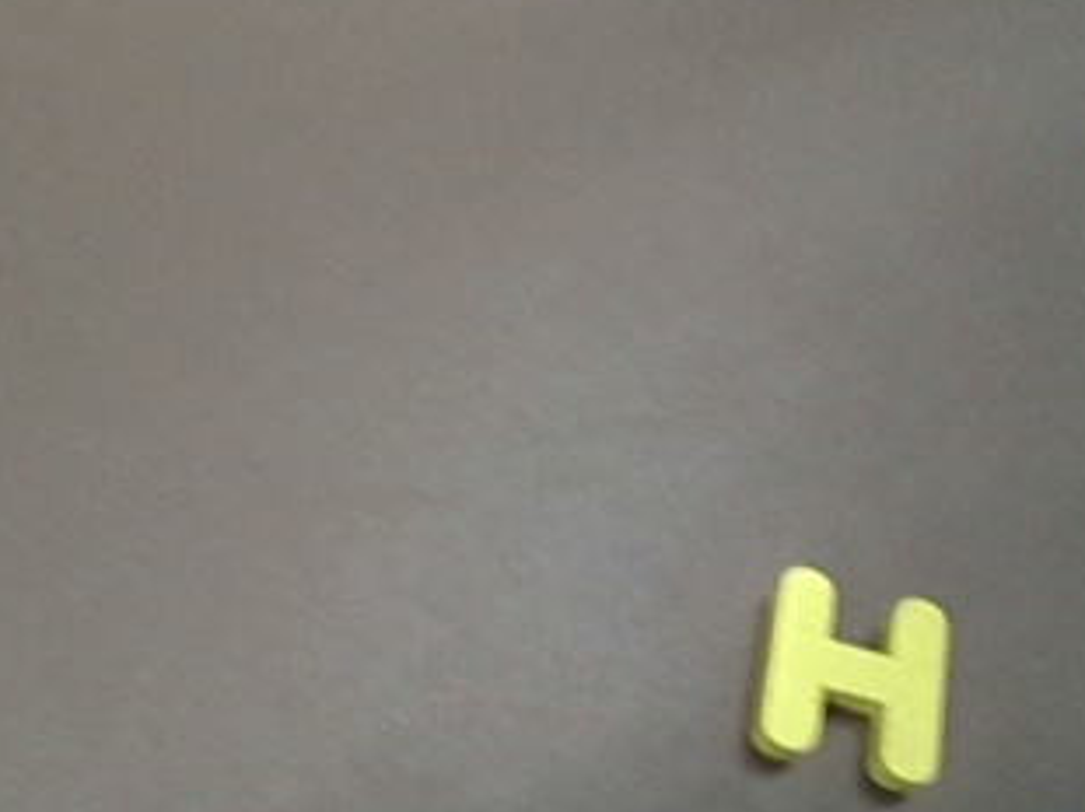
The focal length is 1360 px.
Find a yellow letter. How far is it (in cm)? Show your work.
Location: (810, 670)
Endpoints: (768, 657), (944, 704)
Apparent span = sqrt((944 - 768)^2 + (704 - 657)^2) = 182 px
Physical span: about 3.1 cm
Distance = focal length * physical span / apparent span = 1360 * 3.1 / 182 = 23.2 cm
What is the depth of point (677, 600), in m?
0.23
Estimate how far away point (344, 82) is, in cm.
27.4
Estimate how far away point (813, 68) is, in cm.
29.5
